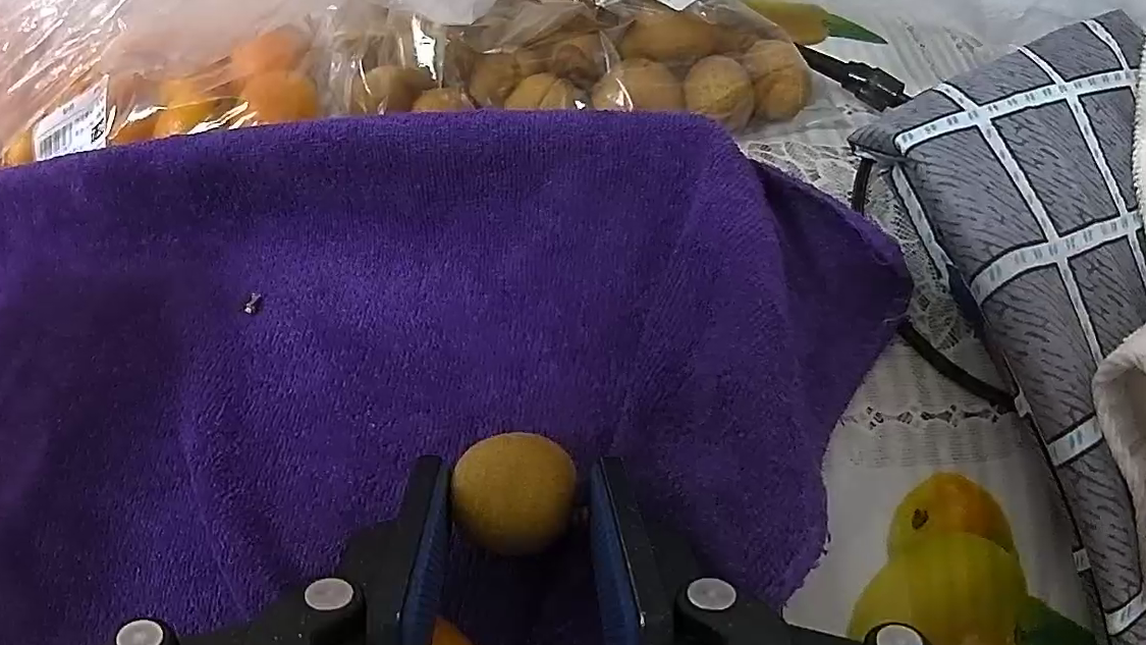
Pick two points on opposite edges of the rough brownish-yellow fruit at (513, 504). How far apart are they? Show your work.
True size ~ 2.3 cm
Edges: (513, 432), (513, 554)
Apparent size = 554 - 432 = 122 px
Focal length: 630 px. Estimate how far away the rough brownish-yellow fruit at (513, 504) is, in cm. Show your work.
Distance from the camera = focal length * true size / apparent size = 630 * 2.3 / 122 = 11.9 cm
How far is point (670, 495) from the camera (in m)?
0.109
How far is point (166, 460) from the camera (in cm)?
14.2
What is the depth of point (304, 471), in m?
0.138
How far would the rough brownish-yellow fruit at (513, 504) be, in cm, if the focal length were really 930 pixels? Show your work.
Distance from the camera = focal length * true size / apparent size = 930 * 2.3 / 122 = 17.5 cm
